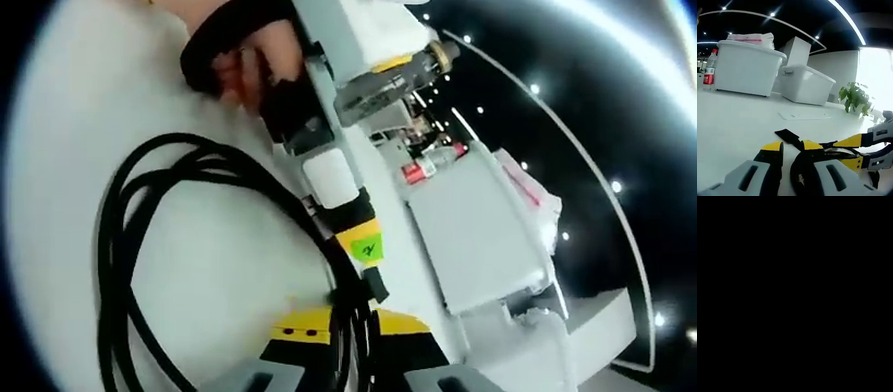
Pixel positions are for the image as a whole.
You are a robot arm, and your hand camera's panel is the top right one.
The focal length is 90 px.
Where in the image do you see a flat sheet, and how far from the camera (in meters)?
(804, 116), 0.328 meters

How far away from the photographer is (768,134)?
15.8cm

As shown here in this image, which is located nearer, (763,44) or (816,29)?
(763,44)

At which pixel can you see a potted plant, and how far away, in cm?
(855, 98), 65.7 cm

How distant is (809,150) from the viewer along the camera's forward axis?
0.244ft

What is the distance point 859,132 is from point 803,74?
433mm

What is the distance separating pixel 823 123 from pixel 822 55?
3887 millimetres

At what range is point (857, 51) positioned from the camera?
2.010m

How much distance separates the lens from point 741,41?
0.357 metres

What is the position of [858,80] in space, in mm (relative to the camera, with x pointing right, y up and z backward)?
(1912, 541, -2036)

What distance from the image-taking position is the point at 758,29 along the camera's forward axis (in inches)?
97.33

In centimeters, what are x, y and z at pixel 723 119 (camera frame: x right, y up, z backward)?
(-16.6, -4.9, -14.5)

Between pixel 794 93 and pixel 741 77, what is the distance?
33.5 cm

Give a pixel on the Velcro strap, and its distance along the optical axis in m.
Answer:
(786, 135), 0.171 m

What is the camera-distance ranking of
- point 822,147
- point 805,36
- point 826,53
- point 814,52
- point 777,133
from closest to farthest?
point 822,147
point 777,133
point 805,36
point 826,53
point 814,52

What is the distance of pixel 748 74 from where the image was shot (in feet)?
1.315

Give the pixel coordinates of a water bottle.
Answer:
(709, 69)

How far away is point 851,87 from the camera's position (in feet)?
2.423

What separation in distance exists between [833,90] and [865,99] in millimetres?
2250

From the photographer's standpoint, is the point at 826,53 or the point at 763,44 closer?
the point at 763,44

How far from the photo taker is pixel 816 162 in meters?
0.053
